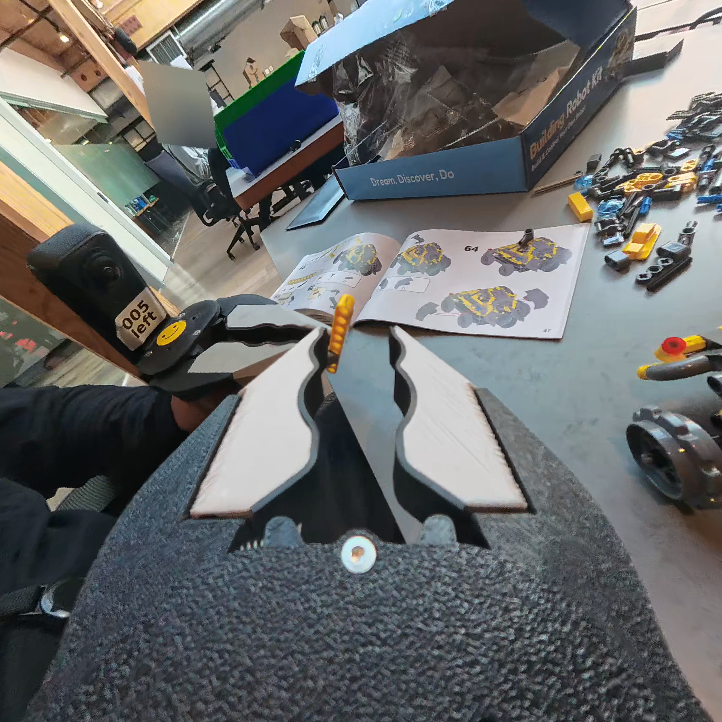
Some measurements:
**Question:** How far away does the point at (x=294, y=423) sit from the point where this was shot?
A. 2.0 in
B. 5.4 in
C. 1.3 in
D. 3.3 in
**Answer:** D. 3.3 in

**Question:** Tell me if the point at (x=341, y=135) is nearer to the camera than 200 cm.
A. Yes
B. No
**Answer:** A. Yes

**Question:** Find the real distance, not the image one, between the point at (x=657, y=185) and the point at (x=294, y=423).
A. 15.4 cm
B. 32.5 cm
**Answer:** B. 32.5 cm

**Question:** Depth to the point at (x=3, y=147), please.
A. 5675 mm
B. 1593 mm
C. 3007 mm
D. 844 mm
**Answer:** C. 3007 mm

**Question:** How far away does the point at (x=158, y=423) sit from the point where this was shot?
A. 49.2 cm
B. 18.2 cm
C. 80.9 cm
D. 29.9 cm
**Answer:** D. 29.9 cm

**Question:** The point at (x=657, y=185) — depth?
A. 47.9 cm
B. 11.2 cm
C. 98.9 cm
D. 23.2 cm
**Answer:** D. 23.2 cm

